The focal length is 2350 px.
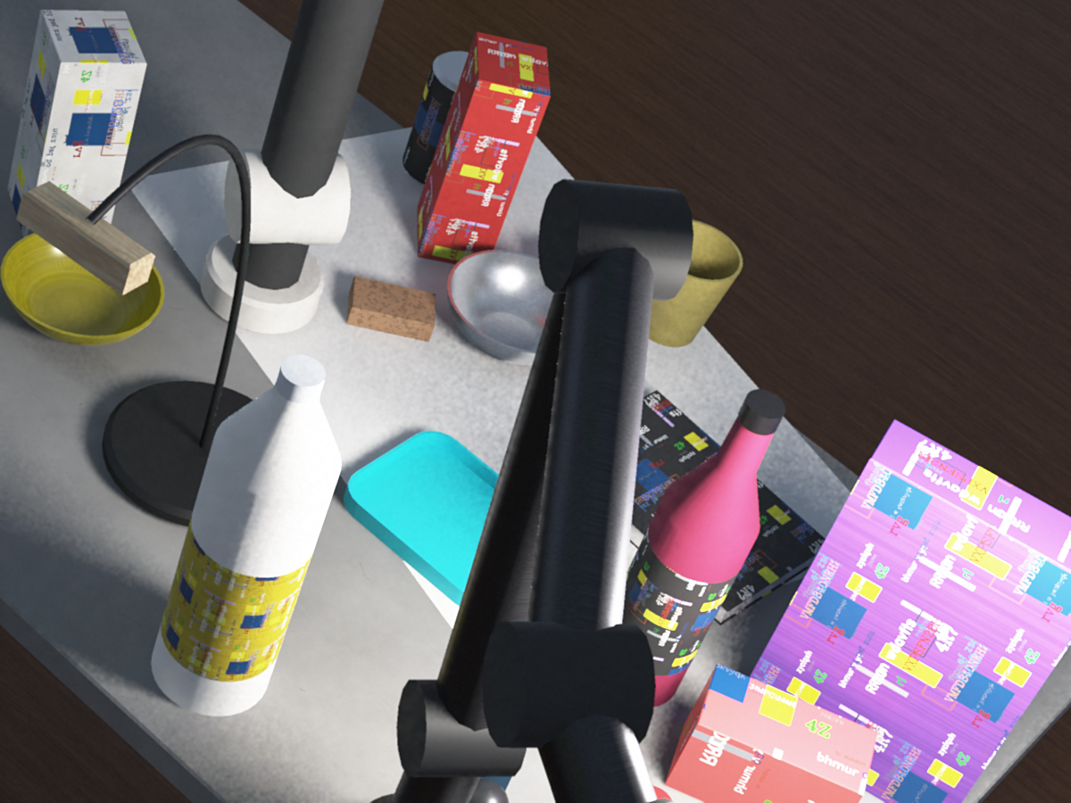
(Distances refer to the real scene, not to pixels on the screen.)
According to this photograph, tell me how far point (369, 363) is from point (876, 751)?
553mm

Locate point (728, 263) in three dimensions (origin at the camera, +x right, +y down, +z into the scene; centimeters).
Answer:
(17.7, -12.7, 215.9)

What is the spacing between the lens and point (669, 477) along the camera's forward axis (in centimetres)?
201.7

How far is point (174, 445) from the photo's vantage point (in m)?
1.873

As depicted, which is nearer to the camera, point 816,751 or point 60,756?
point 816,751

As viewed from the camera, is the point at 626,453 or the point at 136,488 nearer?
the point at 626,453

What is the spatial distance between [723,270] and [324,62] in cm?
48.3

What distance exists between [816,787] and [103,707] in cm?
52.8

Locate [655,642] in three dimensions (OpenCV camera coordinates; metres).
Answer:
(0.091, 0.184, 1.791)

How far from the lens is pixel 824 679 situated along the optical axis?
5.921 ft

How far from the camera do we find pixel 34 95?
196.7 centimetres

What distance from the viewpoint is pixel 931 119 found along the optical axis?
162.37 inches

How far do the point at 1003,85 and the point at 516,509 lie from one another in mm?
3041

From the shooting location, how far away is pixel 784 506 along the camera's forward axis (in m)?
2.033

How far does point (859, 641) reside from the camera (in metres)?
1.769

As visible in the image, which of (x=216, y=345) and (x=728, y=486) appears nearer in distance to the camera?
(x=728, y=486)

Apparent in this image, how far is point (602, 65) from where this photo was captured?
3942 millimetres
